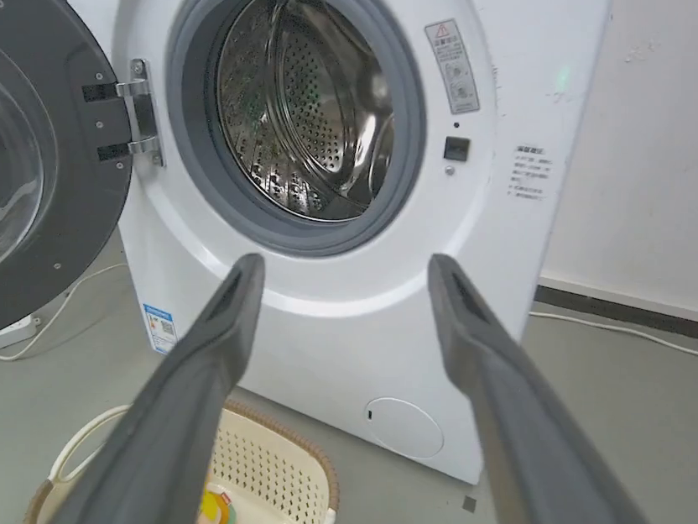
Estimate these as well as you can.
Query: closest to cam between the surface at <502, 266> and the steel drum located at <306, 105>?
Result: Comparing the surface at <502, 266> and the steel drum located at <306, 105>, the smaller distance from the camera belongs to the surface at <502, 266>.
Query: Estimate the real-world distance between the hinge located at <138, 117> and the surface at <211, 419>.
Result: Measured in 3D, the distance from the hinge located at <138, 117> to the surface at <211, 419> is 0.559m.
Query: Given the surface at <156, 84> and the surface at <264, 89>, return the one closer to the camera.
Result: Out of the surface at <156, 84> and the surface at <264, 89>, closest to the camera is the surface at <156, 84>.
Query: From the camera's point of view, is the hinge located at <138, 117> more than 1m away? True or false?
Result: False.
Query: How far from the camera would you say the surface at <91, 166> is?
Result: In this image, the depth of the surface at <91, 166> is roughly 0.497m.
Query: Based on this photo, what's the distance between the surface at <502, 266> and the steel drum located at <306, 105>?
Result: As the crow flies, the surface at <502, 266> to the steel drum located at <306, 105> is 0.549m.
